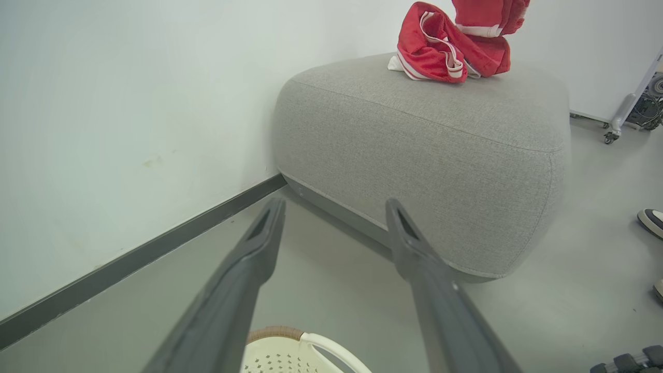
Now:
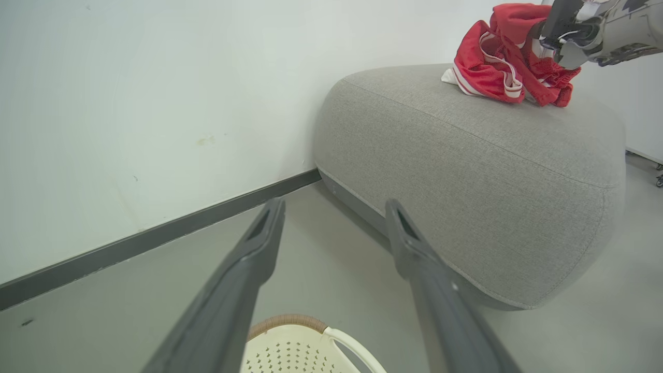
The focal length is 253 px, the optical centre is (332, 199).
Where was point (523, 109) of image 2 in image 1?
[467, 87]
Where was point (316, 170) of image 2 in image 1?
[280, 175]
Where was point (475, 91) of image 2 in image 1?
[421, 75]
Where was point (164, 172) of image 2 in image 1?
[113, 200]
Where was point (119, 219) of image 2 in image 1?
[72, 258]
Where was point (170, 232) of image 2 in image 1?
[132, 262]
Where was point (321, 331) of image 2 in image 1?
[298, 339]
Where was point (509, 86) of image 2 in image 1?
[452, 66]
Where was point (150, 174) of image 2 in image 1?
[98, 205]
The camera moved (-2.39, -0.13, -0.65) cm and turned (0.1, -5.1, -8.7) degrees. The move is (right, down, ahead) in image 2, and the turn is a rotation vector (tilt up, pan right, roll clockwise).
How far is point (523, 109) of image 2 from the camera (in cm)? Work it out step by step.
Match in image 1: (467, 87)
Lens distortion: small
With the camera's turn undone = (467, 87) rotated by (-0.1, 5.1, 8.7) degrees = (514, 106)
Disparity in x = 514 - 523 = -9 px, too small to triangulate
Depth ≈ 41.9 cm
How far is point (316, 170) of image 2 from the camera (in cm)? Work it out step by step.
Match in image 1: (280, 175)
Lens distortion: small
With the camera's turn undone = (280, 175) rotated by (-0.1, 5.1, 8.7) degrees = (307, 170)
Disparity in x = 307 - 316 = -9 px, too small to triangulate
Depth ≈ 76.9 cm
